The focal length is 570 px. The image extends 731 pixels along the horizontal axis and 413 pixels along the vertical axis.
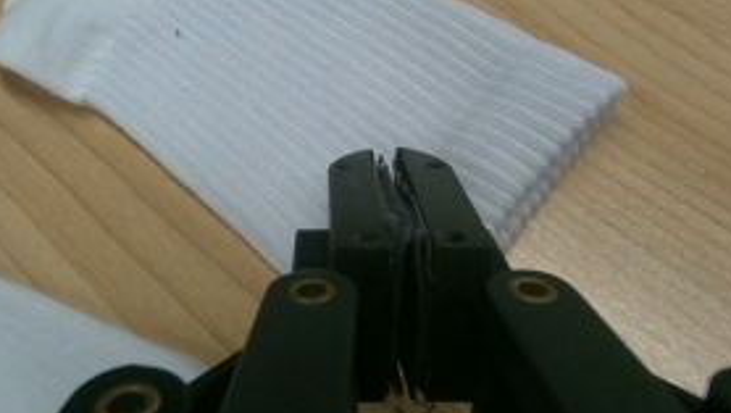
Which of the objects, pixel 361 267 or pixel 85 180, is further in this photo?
pixel 85 180

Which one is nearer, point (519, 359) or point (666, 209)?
point (519, 359)

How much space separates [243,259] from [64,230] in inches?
1.87

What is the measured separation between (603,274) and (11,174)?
0.137 m

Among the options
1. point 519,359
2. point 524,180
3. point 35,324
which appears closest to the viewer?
point 519,359

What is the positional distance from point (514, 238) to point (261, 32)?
7.0 centimetres

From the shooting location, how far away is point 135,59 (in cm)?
12.9

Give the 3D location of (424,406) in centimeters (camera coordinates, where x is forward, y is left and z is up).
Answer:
(10.1, -1.0, -3.4)

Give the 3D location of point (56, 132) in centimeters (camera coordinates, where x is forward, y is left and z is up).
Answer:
(13.9, 7.8, 1.9)

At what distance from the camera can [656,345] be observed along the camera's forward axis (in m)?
0.104

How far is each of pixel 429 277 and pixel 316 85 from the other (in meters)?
0.054

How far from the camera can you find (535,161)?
95mm

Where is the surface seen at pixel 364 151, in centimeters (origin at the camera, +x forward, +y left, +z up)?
(9.9, 0.0, 1.0)

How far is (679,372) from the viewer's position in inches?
4.04

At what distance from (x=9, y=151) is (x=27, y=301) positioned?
4.4cm

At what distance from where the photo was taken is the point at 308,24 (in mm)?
123

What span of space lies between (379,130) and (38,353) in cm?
8.3

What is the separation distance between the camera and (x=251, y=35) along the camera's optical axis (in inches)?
4.91

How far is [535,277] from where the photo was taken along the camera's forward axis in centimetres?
7.4

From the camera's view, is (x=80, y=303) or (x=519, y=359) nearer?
(x=519, y=359)

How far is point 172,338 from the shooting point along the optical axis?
118 mm

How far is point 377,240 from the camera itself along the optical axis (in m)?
0.076

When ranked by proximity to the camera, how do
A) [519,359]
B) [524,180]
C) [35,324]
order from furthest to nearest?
1. [35,324]
2. [524,180]
3. [519,359]
